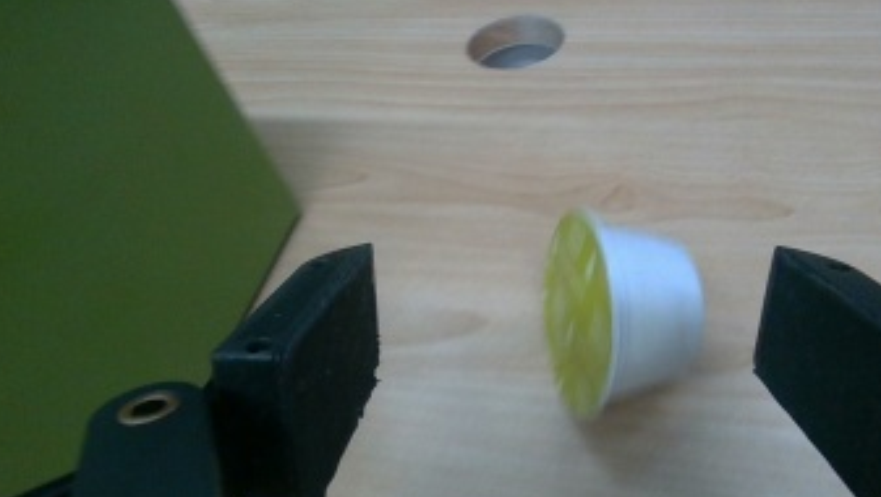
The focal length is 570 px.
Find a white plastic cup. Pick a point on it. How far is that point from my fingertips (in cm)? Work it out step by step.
Where the fingertips would meet: pixel (556, 291), depth ≈ 11.2 cm
White plastic cup: pixel (652, 278), depth ≈ 13.6 cm
Forward = object depth - fingertip depth = 13.6 - 11.2 = 2.4 cm
Right of the fingertips ≈ 2.5 cm
Down from the fingertips ≈ -0.2 cm
Total distance = √(forward² + right² + down²) = √(2.4² + 2.5² + (-0.2)²) = 3.5 cm
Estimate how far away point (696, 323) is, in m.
0.144
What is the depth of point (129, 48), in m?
0.148
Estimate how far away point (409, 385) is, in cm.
17.2
